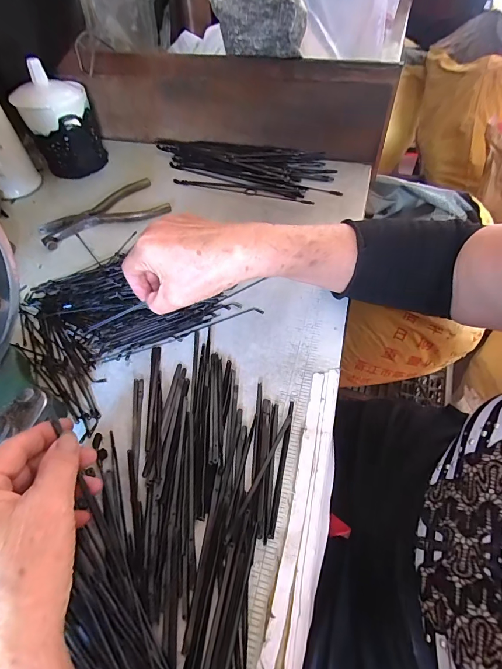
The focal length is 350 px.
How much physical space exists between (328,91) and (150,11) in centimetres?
39.3

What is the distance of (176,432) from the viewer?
10.64 inches

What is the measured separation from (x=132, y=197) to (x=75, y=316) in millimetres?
201

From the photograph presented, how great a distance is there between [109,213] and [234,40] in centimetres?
27.3

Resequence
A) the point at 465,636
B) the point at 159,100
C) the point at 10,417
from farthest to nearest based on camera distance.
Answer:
the point at 159,100
the point at 10,417
the point at 465,636

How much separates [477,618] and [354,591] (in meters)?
0.160

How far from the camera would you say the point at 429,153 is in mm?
1241

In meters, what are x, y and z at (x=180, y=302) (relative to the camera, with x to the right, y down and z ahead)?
(-0.058, -0.027, 0.284)

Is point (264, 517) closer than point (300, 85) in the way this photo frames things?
Yes

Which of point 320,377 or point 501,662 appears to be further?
point 320,377

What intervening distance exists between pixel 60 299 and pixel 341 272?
28.4 centimetres

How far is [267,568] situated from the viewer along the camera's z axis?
0.726 feet

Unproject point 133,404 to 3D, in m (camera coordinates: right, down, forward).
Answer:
(-0.099, 0.059, 0.292)

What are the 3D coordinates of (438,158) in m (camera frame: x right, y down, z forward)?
(0.656, -0.617, 1.213)

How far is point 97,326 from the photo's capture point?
339mm

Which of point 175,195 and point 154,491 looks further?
point 175,195

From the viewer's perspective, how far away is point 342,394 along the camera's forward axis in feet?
2.689

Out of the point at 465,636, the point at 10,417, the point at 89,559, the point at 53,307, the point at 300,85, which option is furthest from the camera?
the point at 300,85

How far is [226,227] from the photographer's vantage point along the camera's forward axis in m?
0.278

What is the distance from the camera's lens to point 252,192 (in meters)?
0.463

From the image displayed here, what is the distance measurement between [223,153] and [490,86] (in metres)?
1.101

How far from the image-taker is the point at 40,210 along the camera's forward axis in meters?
0.464

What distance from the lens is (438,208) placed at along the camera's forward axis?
69.6 cm
